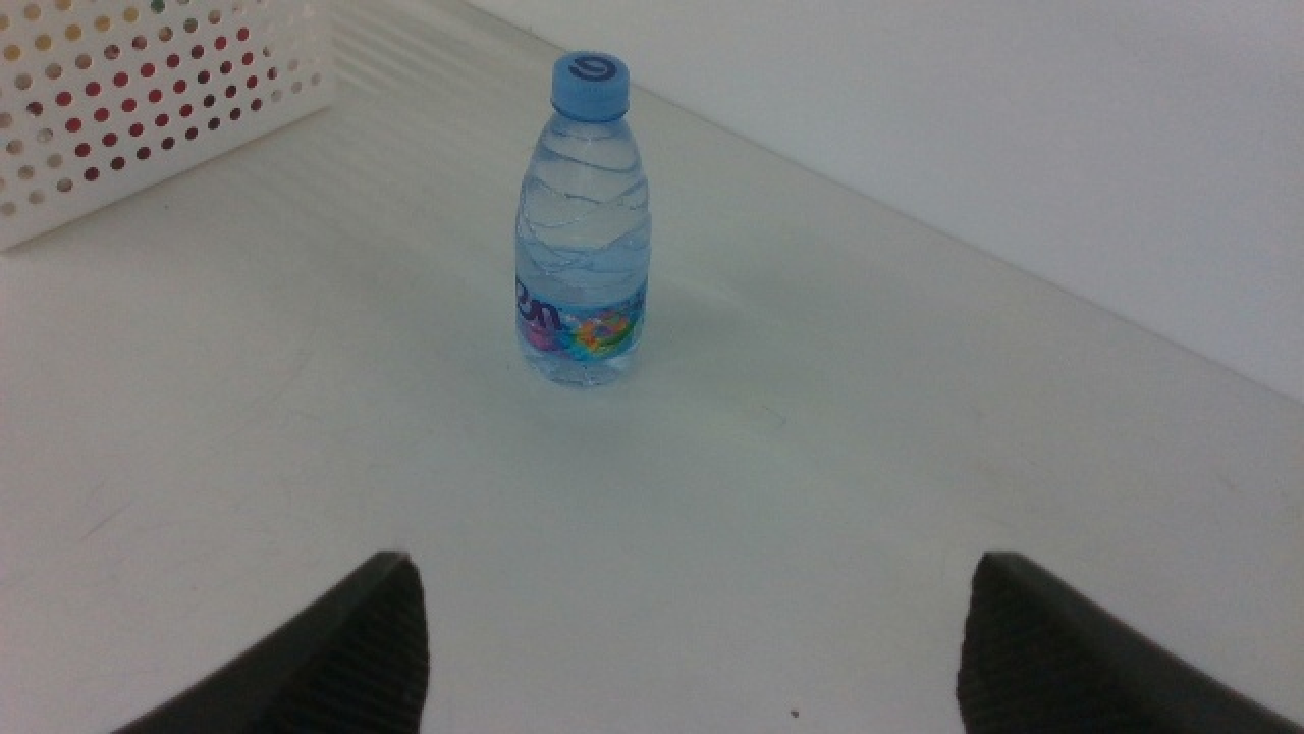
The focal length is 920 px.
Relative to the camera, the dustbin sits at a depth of 54 centimetres.
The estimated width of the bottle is 6 centimetres.
